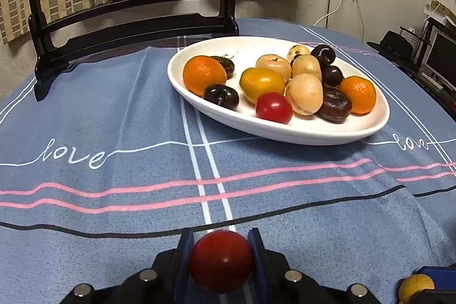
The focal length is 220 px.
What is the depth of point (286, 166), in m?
0.165
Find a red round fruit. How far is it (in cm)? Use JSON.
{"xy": [220, 261], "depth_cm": 9.3}
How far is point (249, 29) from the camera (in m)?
0.400
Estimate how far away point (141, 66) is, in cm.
27.1
